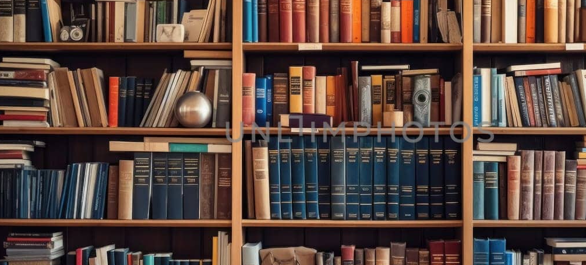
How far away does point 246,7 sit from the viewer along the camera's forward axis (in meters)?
2.86

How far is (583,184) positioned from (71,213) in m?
2.32

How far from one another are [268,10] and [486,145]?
3.82ft

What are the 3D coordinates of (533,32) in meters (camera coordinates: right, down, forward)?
(1.09, -0.45, 2.75)

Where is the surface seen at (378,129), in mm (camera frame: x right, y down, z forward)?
(384, -15, 2795)

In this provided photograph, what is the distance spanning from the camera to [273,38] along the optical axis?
286 centimetres

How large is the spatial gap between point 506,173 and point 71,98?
6.59ft

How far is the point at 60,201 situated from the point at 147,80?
2.18 feet

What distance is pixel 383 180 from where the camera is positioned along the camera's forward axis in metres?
2.81

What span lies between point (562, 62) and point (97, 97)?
2.21m

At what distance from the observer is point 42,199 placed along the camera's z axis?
2970 millimetres

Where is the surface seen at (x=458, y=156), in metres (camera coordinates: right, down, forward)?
(0.75, 0.11, 2.77)

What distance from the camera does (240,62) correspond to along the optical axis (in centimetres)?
283

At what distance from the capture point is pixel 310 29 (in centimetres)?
284

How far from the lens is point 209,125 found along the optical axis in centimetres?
289

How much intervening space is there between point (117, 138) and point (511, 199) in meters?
1.91

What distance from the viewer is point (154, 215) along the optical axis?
9.54ft

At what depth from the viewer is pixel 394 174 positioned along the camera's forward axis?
9.20 ft
